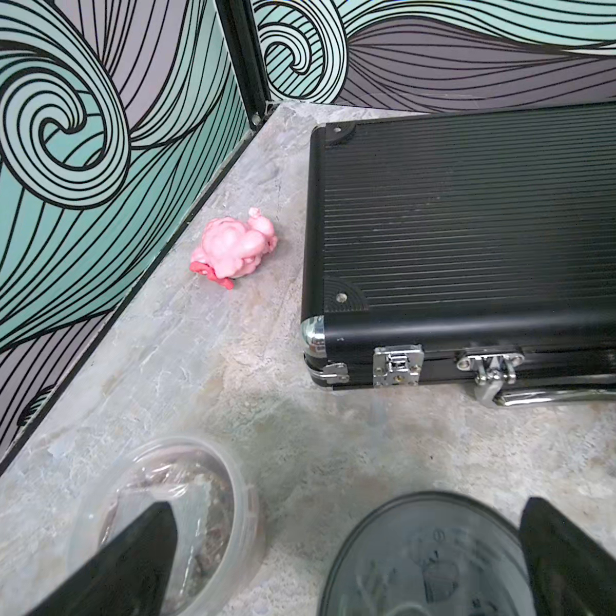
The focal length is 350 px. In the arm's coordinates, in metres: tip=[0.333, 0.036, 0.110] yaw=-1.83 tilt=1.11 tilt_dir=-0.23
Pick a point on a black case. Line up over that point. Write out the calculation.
Black case: pixel (574, 247)
Spot straight below the gripper: (352, 522)
Gap right in the image ≈ 0.127 m
Gap up in the image ≈ 0.129 m
Image right, in the arm's axes = (cos(yaw), sin(yaw)) = (cos(-1.83), sin(-1.83)) = (-0.256, -0.967)
Image up, in the arm's axes = (-sin(yaw), cos(yaw)) = (0.967, -0.256)
Move = gap right * image right + gap up * image up = 0.127 * (-0.256, -0.967) + 0.129 * (0.967, -0.256) = (0.092, -0.156) m
Target = tip + move = (0.333, 0.036) + (0.092, -0.156) = (0.425, -0.120) m
Length of the move = sqrt(0.092^2 + (-0.156)^2) = 0.181 m
Lined up before the move (within 0.02 m)? 0.181 >= 0.02, so no
